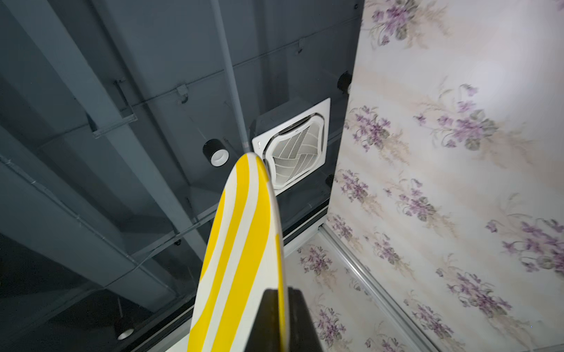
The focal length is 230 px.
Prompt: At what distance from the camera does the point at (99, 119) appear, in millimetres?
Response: about 1512mm

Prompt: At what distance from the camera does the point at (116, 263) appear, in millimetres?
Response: about 2304mm

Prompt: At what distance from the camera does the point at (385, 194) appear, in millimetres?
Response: about 629mm

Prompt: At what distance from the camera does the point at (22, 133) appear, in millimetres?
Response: about 1730mm

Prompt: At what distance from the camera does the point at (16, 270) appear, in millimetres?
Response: about 2148mm

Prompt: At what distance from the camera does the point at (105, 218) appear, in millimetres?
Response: about 2390mm

